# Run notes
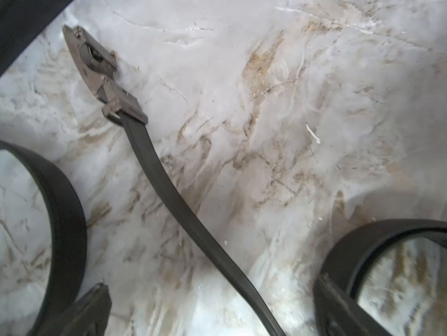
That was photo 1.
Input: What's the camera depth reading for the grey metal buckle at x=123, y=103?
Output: 14.6 cm
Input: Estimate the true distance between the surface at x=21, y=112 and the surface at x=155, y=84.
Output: 12.7 cm
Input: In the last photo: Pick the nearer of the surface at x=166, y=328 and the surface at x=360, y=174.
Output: The surface at x=166, y=328
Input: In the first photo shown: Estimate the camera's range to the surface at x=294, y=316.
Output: 15.3 cm
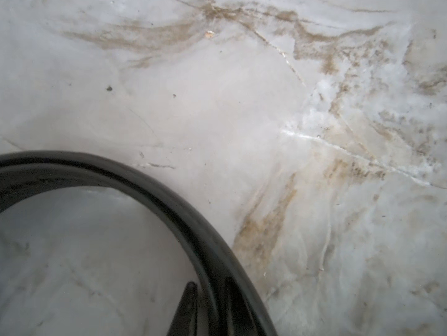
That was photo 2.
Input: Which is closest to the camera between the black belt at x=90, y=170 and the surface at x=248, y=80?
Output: The black belt at x=90, y=170
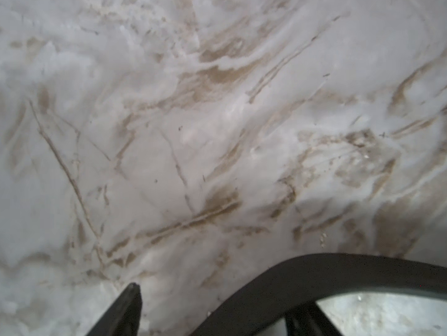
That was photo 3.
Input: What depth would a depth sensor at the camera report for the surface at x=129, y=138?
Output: 11.1 cm
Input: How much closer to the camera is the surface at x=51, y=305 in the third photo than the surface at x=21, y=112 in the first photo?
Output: 6.7 cm
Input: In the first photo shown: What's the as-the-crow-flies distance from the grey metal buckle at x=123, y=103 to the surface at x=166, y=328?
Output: 15.7 cm
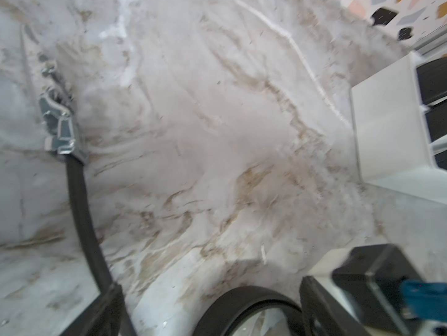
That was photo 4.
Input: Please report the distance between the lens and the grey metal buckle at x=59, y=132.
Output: 13.2 cm
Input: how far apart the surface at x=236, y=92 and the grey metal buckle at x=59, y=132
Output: 17.9 cm
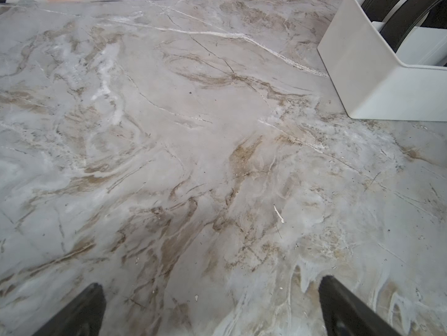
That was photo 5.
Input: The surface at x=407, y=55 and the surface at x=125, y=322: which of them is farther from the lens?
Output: The surface at x=407, y=55
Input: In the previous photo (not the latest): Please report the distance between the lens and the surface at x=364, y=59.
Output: 41.8 cm
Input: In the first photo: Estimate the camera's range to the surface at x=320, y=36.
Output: 19.7 cm
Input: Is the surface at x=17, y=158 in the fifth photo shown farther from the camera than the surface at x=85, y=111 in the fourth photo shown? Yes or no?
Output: Yes
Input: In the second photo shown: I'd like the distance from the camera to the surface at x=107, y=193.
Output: 9.3 cm
